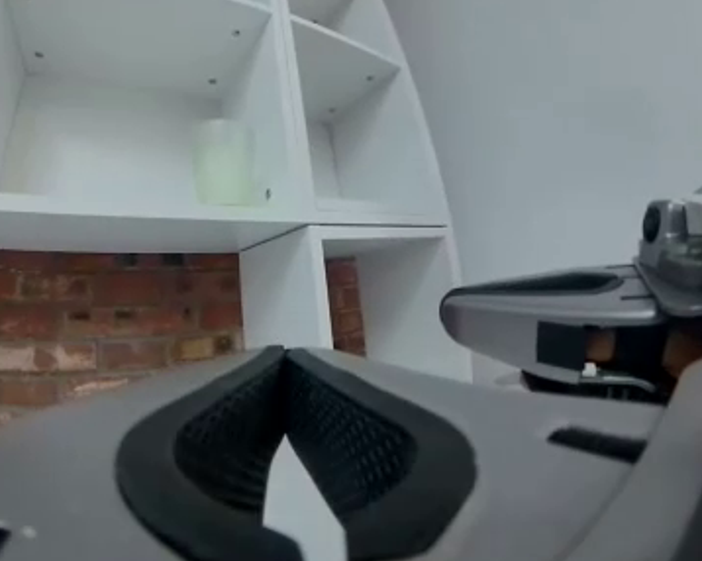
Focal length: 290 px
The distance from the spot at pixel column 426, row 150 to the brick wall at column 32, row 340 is 75.1 centimeters.
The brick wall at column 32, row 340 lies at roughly 31.8 centimeters from the camera.
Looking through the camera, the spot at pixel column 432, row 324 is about 53.0 centimeters away.
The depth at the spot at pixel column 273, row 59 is 30.8 centimeters.
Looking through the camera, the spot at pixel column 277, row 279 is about 38.0 centimeters away.
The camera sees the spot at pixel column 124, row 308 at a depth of 42.3 centimeters.
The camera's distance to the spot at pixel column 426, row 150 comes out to 49.8 centimeters.
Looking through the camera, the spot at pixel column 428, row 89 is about 80.9 centimeters away.
